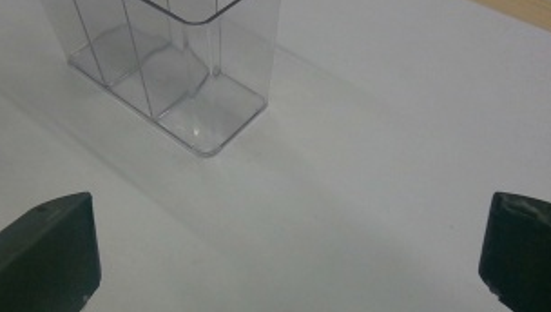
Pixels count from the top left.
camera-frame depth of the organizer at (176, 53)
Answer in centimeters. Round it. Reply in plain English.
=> The z-distance from the camera to the organizer at (176, 53) is 16 centimeters.
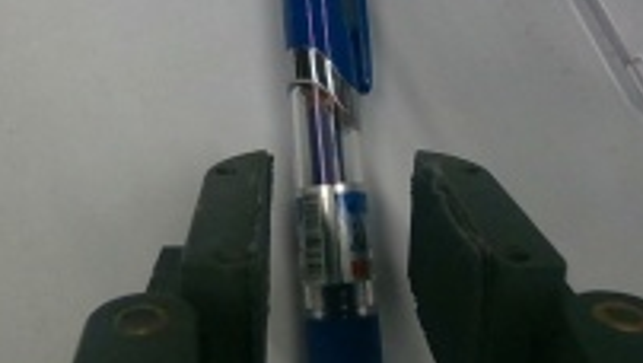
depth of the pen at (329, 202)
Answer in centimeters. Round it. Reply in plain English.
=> The z-distance from the camera to the pen at (329, 202) is 10 centimeters.
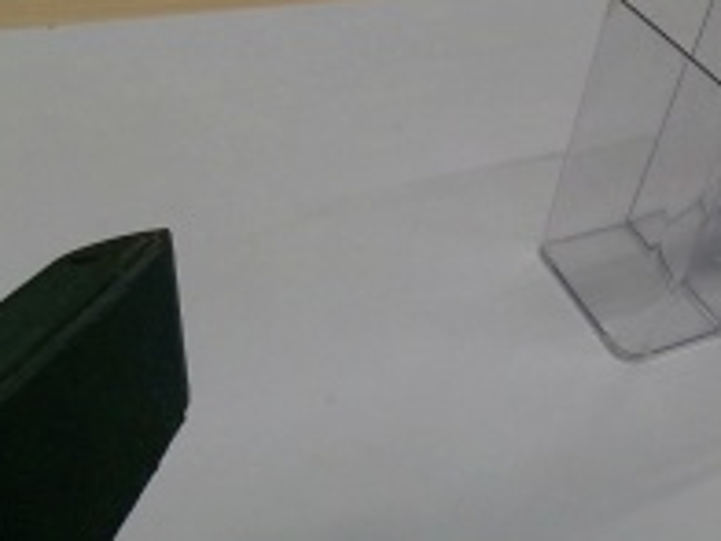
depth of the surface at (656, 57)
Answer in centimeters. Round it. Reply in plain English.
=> The z-distance from the camera to the surface at (656, 57) is 20 centimeters.
